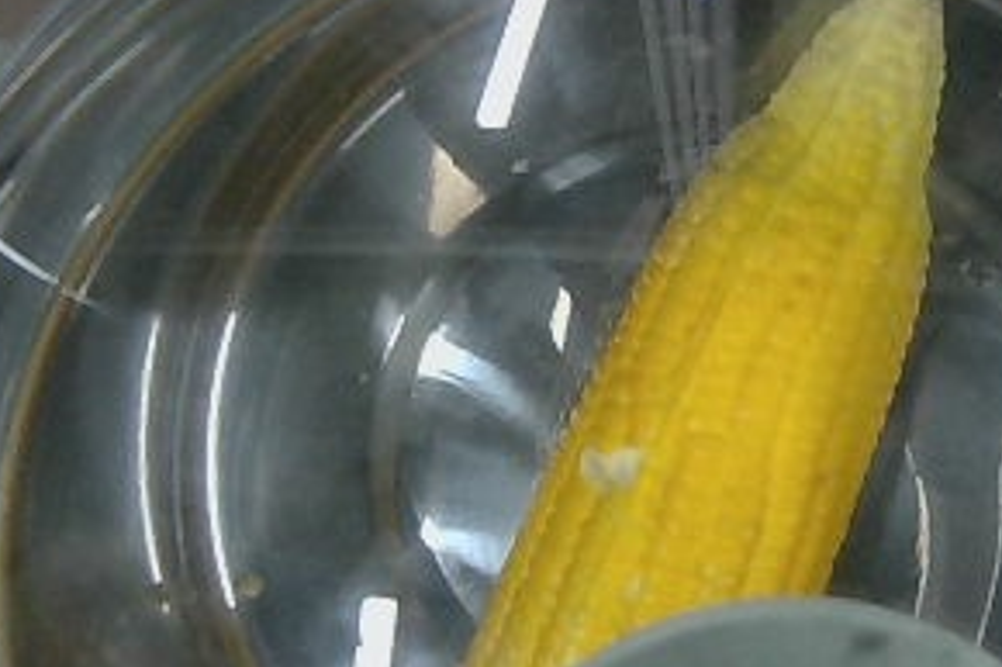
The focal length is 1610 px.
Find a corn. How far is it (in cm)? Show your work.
Location: (710, 471)
Edges: (564, 442), (830, 566)
Apparent span = √((830 - 564)² + (566 - 442)²) = 293 px
Actual span ≈ 4.6 cm
Distance from the camera = focal length × actual span / apparent span = 1610 × 4.6 / 293 = 25.3 cm
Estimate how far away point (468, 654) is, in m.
0.264
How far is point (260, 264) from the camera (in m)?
0.255
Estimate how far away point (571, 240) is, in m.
0.285
